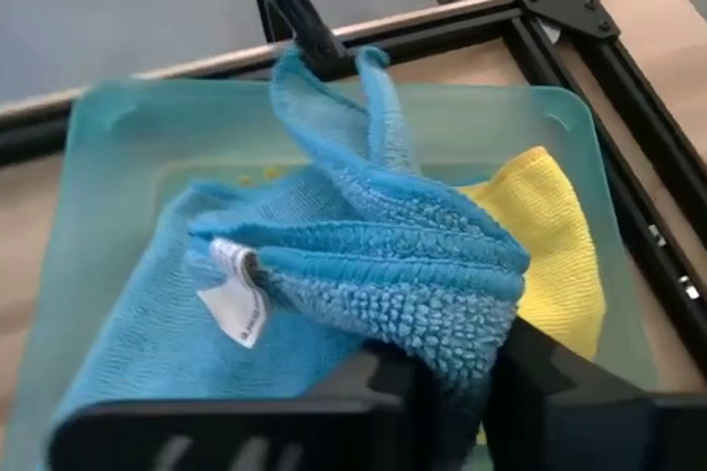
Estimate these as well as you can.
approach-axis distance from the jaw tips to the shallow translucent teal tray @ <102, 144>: 152 millimetres
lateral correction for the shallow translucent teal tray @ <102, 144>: left
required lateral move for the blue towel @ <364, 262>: left
